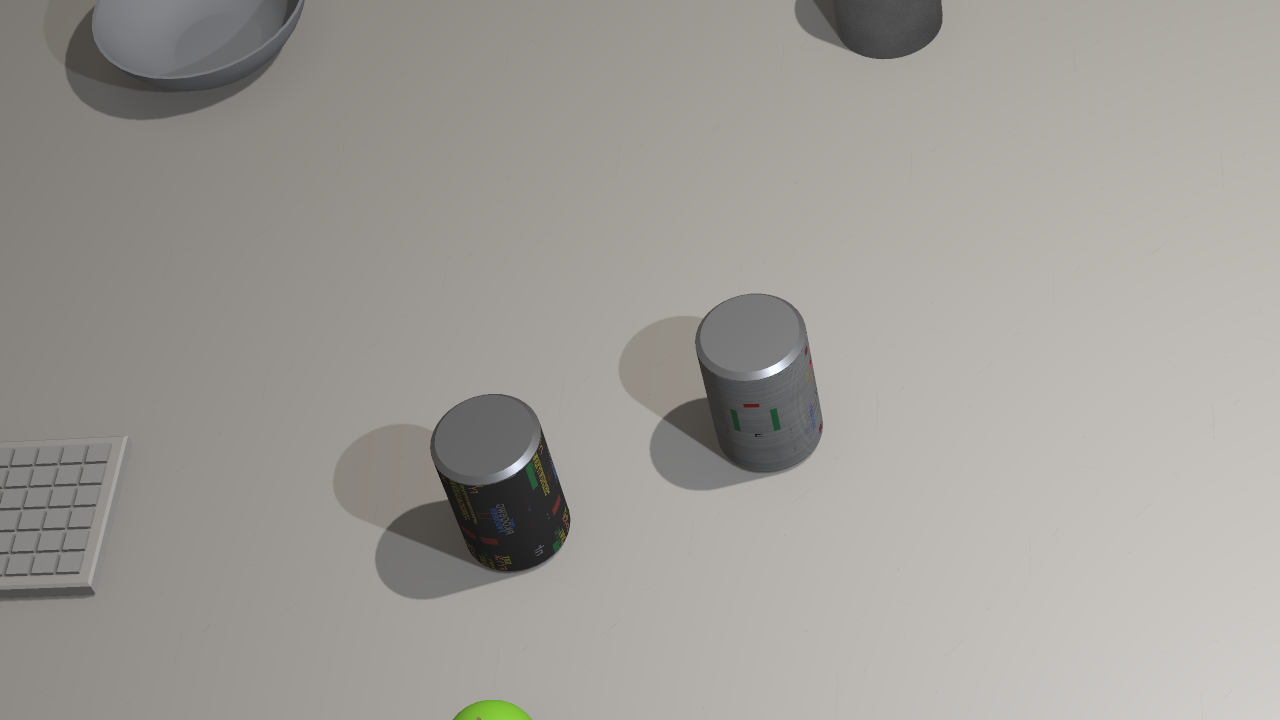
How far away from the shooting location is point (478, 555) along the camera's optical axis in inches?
63.95

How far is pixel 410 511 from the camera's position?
65.98 inches

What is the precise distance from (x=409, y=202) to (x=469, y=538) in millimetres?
355

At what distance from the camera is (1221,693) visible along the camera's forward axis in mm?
1482

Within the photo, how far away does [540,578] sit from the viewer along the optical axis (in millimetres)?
1622

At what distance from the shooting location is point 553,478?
1595 millimetres

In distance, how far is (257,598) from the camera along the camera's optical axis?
165.2cm

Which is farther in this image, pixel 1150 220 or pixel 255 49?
pixel 255 49

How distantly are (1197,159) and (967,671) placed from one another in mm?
461

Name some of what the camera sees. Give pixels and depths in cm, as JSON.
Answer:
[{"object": "bowl", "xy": [192, 38], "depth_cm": 202.0}]

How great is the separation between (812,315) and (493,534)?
29.8 cm

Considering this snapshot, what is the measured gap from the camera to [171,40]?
2.022m

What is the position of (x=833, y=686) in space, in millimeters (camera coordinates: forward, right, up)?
(1532, 124, -208)

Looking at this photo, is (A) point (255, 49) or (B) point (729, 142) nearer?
(B) point (729, 142)

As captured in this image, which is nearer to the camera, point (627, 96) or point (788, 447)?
point (788, 447)

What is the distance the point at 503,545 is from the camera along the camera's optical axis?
62.98 inches

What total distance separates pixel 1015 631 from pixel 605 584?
0.275 metres

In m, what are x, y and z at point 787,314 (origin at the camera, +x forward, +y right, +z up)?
(1.586, 0.097, 0.030)
